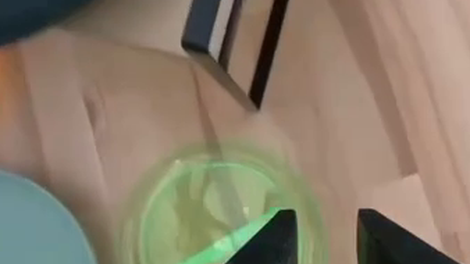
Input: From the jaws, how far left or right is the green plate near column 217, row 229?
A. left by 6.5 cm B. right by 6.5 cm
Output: A
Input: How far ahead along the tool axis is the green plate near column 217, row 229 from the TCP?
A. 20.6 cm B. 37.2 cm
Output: A
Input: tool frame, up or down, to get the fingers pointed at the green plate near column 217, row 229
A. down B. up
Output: A
